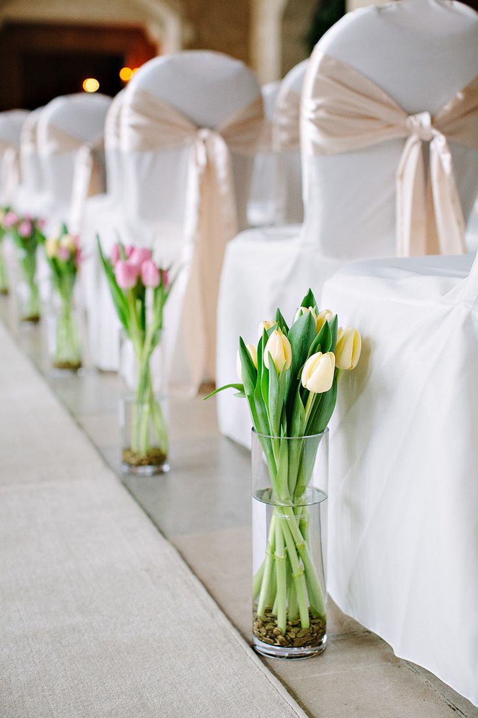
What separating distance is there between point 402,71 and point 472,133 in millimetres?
301

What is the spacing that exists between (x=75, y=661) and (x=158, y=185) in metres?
2.22

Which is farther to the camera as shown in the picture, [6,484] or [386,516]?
[6,484]

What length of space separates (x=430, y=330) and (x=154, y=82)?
2.08 meters

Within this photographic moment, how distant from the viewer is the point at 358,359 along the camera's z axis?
1.43 metres

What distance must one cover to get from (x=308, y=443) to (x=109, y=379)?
220 cm

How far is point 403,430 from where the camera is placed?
51.6 inches

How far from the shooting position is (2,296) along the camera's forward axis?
19.2ft

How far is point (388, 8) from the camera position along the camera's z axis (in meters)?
2.09

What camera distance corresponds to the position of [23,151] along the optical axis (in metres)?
6.05

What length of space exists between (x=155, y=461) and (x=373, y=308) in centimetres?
111

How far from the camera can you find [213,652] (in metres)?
1.41

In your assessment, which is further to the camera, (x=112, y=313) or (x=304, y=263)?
(x=112, y=313)

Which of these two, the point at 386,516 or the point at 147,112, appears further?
the point at 147,112

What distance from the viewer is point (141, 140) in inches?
124

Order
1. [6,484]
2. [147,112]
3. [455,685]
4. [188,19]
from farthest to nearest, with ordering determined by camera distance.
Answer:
[188,19] > [147,112] > [6,484] > [455,685]

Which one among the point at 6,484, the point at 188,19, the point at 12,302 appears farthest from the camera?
the point at 188,19

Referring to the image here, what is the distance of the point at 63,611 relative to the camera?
5.10 feet

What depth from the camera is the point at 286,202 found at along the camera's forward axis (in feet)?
12.2

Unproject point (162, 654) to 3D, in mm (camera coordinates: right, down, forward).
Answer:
(-124, 475, 1397)

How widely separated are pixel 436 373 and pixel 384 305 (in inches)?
7.6

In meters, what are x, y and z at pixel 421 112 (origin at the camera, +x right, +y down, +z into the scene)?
(0.46, -0.62, 2.20)

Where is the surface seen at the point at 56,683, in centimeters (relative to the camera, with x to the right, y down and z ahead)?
(-28, 49, 132)
